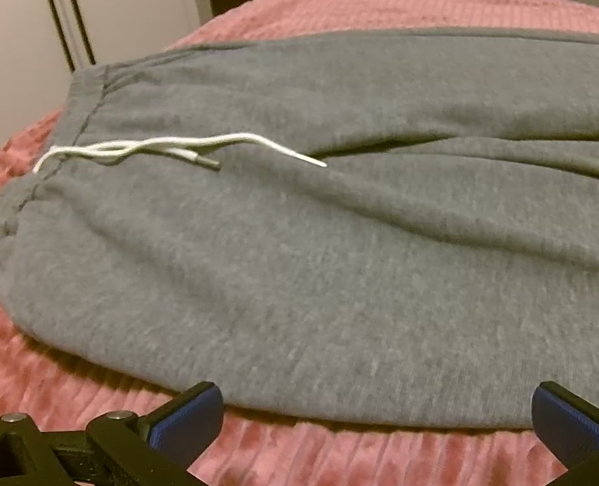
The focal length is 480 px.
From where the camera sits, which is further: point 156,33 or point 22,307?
point 156,33

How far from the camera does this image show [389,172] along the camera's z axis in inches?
13.04

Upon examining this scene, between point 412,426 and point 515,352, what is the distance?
6.7 cm

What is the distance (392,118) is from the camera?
363 mm

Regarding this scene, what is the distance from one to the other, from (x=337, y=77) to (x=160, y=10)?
1.275 meters

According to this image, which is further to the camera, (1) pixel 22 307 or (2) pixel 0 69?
(2) pixel 0 69

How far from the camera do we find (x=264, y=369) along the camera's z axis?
0.241m

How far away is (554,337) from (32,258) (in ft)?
1.112

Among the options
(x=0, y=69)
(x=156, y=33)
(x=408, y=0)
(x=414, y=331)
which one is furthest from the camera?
(x=156, y=33)

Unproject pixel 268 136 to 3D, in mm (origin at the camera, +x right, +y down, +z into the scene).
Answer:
(-26, -86, 388)

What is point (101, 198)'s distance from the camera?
0.352 metres

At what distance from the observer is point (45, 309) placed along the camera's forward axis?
0.907ft

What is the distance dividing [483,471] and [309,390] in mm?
92

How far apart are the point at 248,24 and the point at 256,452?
0.613m

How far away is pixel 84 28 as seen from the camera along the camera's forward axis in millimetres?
1255

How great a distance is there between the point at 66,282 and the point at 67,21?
4.121 ft

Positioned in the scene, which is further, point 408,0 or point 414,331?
point 408,0

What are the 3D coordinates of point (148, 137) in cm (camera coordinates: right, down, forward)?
(-13.8, -9.4, 41.4)

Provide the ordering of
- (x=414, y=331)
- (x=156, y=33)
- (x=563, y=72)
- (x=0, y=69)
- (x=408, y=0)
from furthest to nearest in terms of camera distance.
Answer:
1. (x=156, y=33)
2. (x=0, y=69)
3. (x=408, y=0)
4. (x=563, y=72)
5. (x=414, y=331)

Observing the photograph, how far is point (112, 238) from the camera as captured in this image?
0.322m

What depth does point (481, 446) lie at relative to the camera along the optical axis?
0.198m

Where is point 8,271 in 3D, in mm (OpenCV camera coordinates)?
(-211, 17, 302)

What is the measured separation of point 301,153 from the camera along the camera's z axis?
1.209 feet
